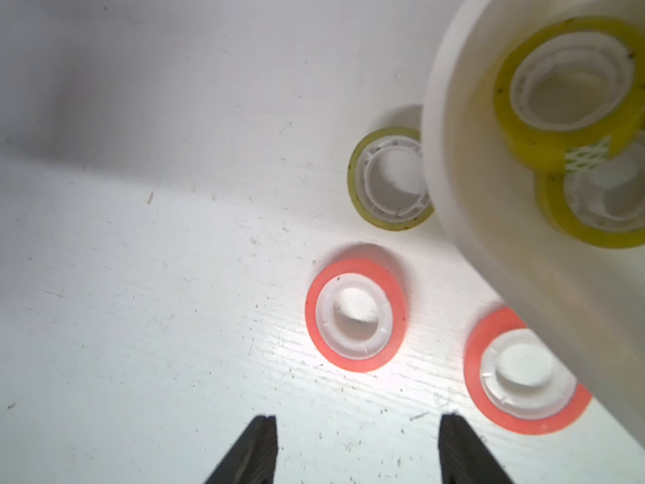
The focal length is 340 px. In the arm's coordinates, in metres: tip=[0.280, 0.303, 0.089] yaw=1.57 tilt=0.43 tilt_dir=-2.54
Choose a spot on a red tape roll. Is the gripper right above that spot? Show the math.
Red tape roll: pixel (348, 267)
Spot straight below the gripper: (395, 330)
Gap right in the image: about -0.024 m
Gap up in the image: about 0.028 m
Image right, in the arm's axes = (cos(yaw), sin(yaw)) = (cos(1.57), sin(1.57)) = (0.001, 1.000)
Image up, in the arm's axes = (-sin(yaw), cos(yaw)) = (-1.000, 0.001)
Move = gap right * image right + gap up * image up = -0.024 * (0.001, 1.000) + 0.028 * (-1.000, 0.001) = (-0.028, -0.024) m
Target = tip + move = (0.280, 0.303) + (-0.028, -0.024) = (0.252, 0.279) m
Distance to move = sqrt((-0.028)^2 + (-0.024)^2) = 0.037 m
Lined up (within 0.02 m)? 0.037 >= 0.02, so no
